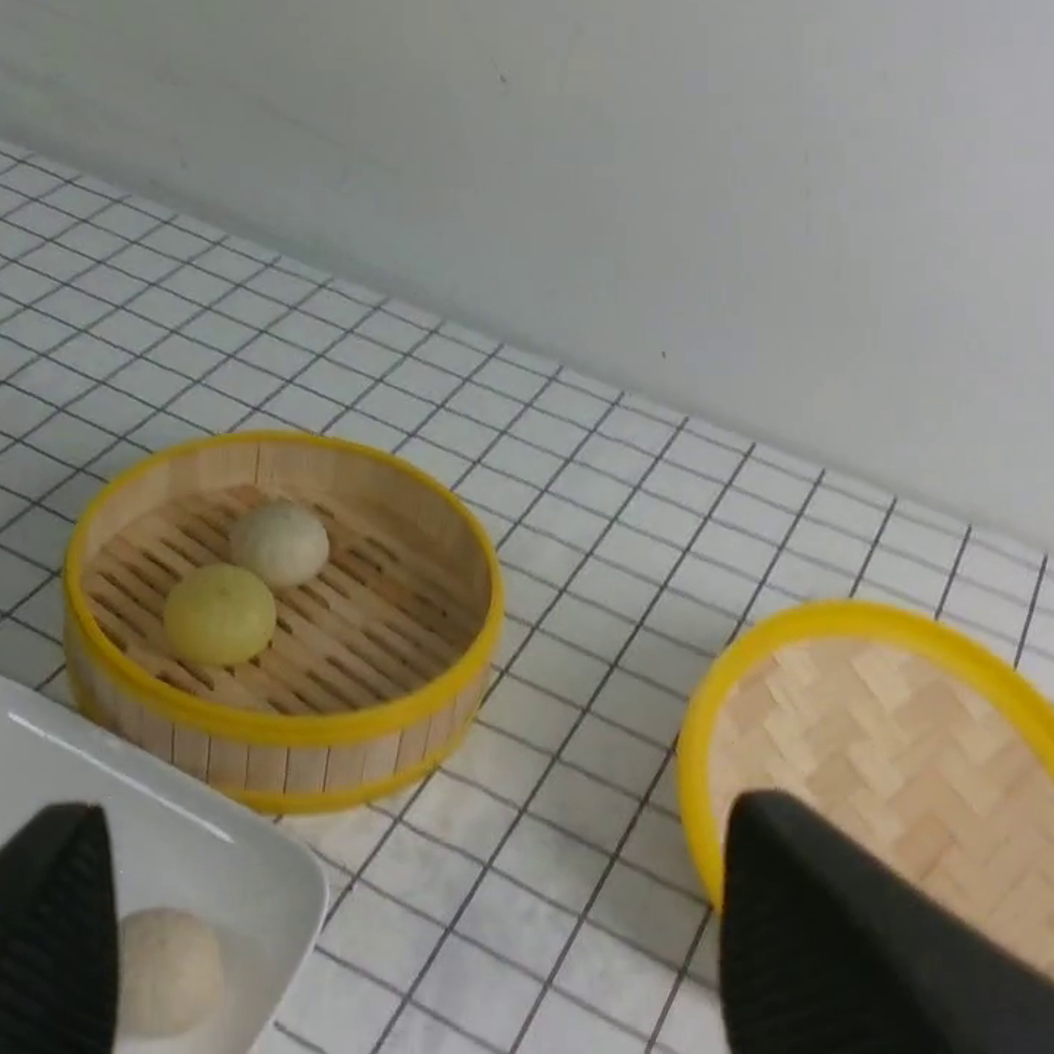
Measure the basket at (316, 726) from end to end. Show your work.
Real size ≈ 22.6 cm
Edge pixels: (88, 509), (476, 712)
Size in the image = √((476 - 88)² + (712 - 509)²) = 438 px
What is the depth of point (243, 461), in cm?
75.4
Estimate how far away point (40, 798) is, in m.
0.618
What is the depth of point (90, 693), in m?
0.643
